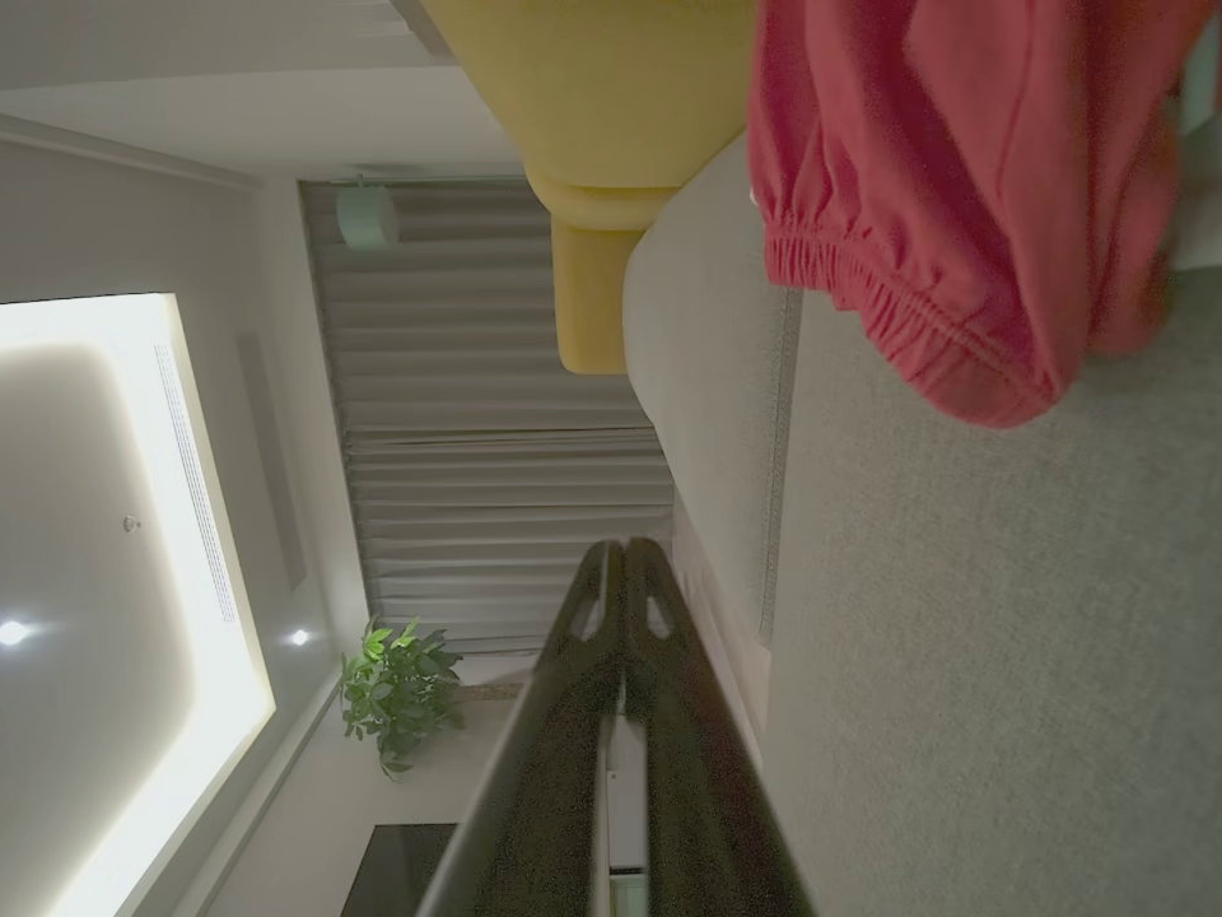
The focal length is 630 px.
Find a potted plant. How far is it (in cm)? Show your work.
Pixel: (399, 694)
Edge pixels: (347, 728), (446, 651)
Apparent size = √((446 - 347)² + (728 - 651)²) = 125 px
Actual size ≈ 72.5 cm
Depth = focal length × actual size / apparent size = 630 × 72.5 / 125 = 365.4 cm
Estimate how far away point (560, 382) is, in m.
3.705
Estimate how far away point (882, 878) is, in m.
0.259
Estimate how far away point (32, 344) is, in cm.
207.5
